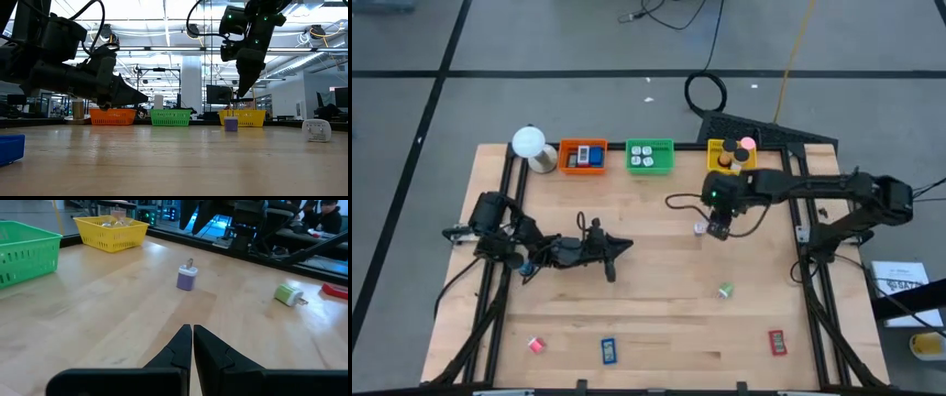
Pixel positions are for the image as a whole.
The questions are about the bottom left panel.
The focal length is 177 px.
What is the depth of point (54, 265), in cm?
27.7
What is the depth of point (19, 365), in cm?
14.2
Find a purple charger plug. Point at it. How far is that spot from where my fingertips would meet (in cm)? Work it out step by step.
Where the fingertips would meet: at (191, 331), depth ≈ 11.0 cm
Purple charger plug: at (186, 277), depth ≈ 29.0 cm
Ahead = object depth − fingertip depth = 29.0 − 11.0 = 18.0 cm
Right of the fingertips ≈ 0.9 cm
Down from the fingertips ≈ -5.6 cm
Total distance = √(ahead² + right² + down²) = √(18.0² + 0.9² + (-5.6)²) = 18.9 cm
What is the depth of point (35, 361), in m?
0.148
